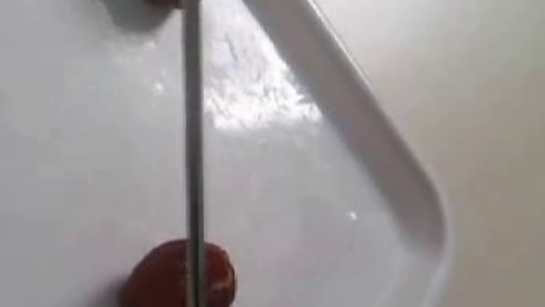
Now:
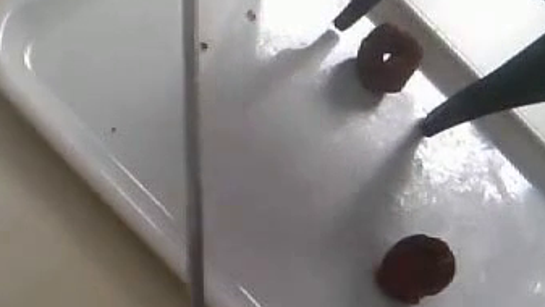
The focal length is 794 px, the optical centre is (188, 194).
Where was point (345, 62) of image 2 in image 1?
out of view
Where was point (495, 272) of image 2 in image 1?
[293, 280]
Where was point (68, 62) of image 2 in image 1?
out of view
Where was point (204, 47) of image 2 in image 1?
out of view
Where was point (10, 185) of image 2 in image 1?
out of view
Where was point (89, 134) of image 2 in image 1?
out of view
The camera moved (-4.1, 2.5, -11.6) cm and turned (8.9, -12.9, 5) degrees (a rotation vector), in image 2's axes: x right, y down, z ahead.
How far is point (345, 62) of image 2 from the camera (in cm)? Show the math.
Same point in image 1: out of view, so can't triangulate
Depth ≈ 35.7 cm
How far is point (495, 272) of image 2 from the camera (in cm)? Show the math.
Same point in image 1: (293, 280)
Lens distortion: small
With the camera's turn undone = (293, 280) rotated by (-8.9, 12.9, -5) degrees = (504, 399)
Shift in y = 399 - 272 = 127 px
Pixels from centre = 399 - 194 = 205 px
Depth = (focal length × move down - pixels from centre × move ahead) / shift = (794 × 2.5 - 205 × (-11.6)) / 127 = (1985 - (-2378)) / 127 = 4363 / 127 = 34.4 cm
